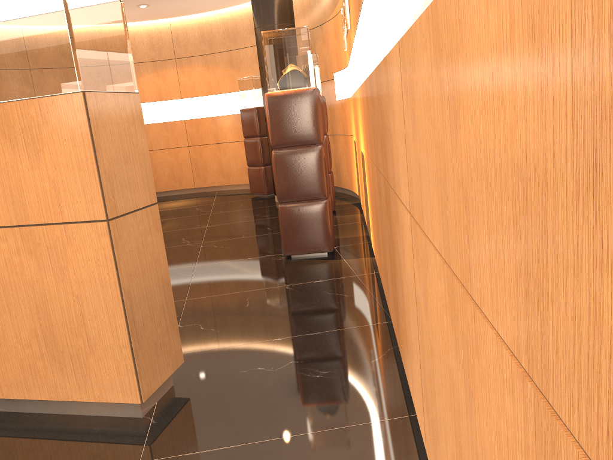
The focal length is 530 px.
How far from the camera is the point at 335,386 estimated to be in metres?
2.52

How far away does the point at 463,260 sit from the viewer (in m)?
0.93

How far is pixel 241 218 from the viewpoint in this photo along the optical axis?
7.28 meters

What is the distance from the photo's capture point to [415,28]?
48.1 inches

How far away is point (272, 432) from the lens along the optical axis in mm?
2206

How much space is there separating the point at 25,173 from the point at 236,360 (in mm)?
1419

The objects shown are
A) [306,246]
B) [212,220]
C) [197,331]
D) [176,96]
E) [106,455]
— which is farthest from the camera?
[176,96]

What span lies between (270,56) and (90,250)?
2854mm

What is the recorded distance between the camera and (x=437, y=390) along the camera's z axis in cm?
141

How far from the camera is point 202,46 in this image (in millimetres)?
10004

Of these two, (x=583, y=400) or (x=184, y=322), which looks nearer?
(x=583, y=400)

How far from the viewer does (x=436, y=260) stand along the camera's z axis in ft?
4.03

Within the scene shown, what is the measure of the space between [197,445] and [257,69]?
8379 millimetres

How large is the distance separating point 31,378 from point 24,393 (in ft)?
0.32

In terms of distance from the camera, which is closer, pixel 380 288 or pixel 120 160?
pixel 120 160

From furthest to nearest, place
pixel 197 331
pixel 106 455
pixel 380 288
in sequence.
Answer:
1. pixel 380 288
2. pixel 197 331
3. pixel 106 455

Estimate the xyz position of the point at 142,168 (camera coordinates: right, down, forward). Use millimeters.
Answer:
(-753, -284, 2432)

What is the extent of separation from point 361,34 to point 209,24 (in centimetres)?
731

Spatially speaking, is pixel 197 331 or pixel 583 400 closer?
pixel 583 400

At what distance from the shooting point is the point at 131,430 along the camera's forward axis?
2.33 meters

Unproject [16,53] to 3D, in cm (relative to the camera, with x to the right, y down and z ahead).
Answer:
(-115, -70, 210)

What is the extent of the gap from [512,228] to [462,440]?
2.12ft

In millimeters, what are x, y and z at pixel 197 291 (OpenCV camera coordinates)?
(-867, 492, 4212)
